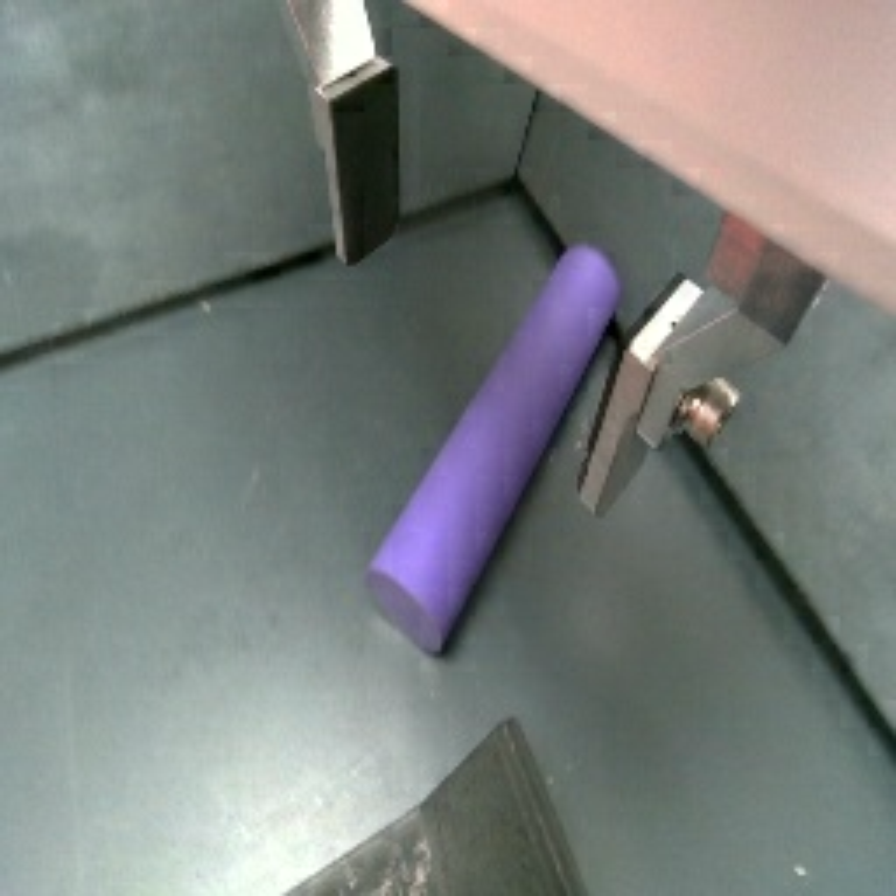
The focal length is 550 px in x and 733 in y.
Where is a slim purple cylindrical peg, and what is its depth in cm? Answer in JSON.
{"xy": [425, 572], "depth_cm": 17.7}
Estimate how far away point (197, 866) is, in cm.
16.7
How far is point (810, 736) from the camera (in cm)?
18.7
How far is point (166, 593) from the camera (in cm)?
20.6
